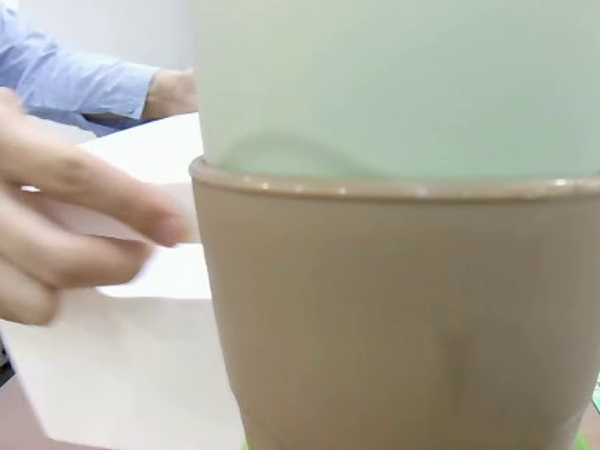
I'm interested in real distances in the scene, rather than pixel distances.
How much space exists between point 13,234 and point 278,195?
5.44 inches

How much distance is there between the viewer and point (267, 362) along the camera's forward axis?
2.90 inches

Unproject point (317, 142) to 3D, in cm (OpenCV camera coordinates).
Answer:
(0.2, -1.0, 6.3)

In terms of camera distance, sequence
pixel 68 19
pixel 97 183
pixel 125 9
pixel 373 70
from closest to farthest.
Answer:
pixel 373 70 → pixel 97 183 → pixel 68 19 → pixel 125 9

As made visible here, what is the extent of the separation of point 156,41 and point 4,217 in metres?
2.961

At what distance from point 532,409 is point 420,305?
0.027 metres

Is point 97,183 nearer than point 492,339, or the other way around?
point 492,339

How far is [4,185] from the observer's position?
0.533 feet

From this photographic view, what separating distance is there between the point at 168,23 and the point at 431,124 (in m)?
3.246

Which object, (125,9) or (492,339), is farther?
(125,9)

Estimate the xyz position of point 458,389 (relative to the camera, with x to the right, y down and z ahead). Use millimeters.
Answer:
(21, 22, 64)

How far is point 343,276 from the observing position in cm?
6.2

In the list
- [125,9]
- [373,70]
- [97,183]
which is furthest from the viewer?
[125,9]

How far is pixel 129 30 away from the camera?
8.177 ft

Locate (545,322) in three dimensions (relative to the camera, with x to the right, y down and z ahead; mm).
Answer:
(32, 13, 62)

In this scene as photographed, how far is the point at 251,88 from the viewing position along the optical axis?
6.5 cm

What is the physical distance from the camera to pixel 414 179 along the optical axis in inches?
2.35

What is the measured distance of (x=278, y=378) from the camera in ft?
0.240

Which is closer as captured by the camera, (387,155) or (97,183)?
(387,155)

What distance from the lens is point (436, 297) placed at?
60 mm

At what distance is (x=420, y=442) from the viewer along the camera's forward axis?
2.67 inches

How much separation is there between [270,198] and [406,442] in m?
0.039

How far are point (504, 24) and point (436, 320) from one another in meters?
0.037
